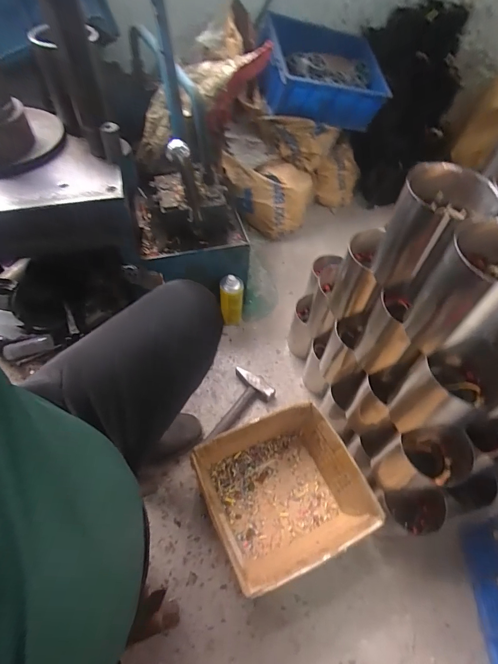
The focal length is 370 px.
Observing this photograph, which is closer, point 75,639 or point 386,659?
point 75,639

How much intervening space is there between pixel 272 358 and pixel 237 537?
1.497ft

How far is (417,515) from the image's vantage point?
77.8 cm

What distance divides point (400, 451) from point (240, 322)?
1.979ft

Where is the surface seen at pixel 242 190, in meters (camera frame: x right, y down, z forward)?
(-0.021, -0.481, 1.249)

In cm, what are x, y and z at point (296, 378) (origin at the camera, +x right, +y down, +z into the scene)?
(13.2, 12.9, 102.2)

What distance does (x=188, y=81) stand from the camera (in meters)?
0.84

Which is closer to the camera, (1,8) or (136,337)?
(136,337)

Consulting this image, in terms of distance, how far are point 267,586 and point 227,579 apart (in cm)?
15.3

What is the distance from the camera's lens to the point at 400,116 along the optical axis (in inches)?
51.31

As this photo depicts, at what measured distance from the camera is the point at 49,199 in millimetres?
738

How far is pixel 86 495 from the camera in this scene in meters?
0.36

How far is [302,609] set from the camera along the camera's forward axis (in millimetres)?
740

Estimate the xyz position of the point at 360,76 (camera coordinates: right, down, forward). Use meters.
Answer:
(0.357, -0.814, 1.173)

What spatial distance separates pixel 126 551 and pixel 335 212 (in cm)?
138.1

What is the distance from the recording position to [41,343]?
100.9 cm

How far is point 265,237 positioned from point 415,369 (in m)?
0.86

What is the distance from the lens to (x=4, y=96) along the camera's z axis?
0.75 meters

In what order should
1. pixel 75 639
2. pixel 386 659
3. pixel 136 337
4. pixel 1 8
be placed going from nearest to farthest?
pixel 75 639
pixel 136 337
pixel 386 659
pixel 1 8

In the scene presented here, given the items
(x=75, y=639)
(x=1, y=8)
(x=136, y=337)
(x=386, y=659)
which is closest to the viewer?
(x=75, y=639)

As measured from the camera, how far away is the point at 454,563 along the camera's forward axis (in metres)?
0.78

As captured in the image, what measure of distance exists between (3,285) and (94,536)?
0.92m
